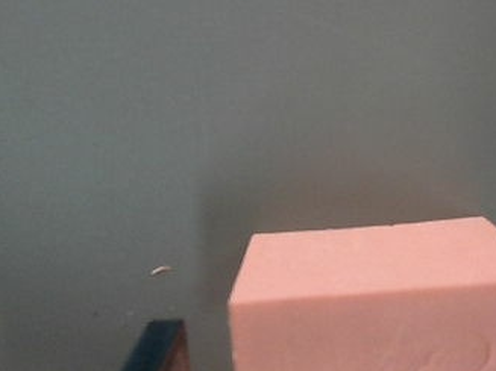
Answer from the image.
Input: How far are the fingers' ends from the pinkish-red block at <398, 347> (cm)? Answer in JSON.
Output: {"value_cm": 3.1}
